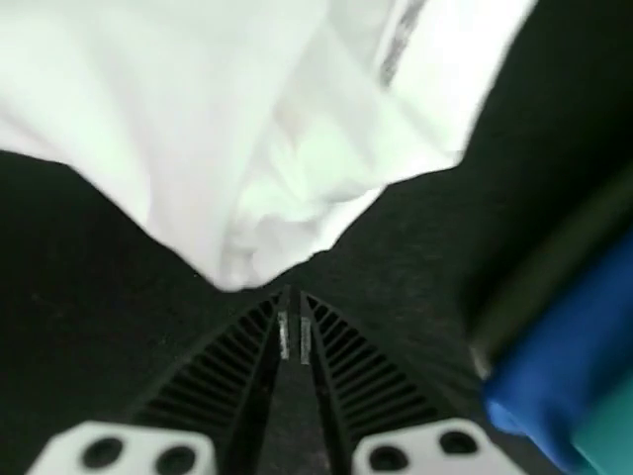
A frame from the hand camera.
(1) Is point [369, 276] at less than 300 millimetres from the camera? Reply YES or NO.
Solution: YES.
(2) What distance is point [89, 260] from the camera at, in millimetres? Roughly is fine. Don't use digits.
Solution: One hundred sixty-three millimetres.
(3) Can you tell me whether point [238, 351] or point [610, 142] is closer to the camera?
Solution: Point [238, 351].
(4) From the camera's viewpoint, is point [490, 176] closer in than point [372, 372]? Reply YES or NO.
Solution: NO.
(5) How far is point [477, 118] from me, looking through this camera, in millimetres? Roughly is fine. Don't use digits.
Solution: One hundred thirty-three millimetres.
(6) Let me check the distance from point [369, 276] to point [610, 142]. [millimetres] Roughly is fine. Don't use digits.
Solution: Eighty-six millimetres.
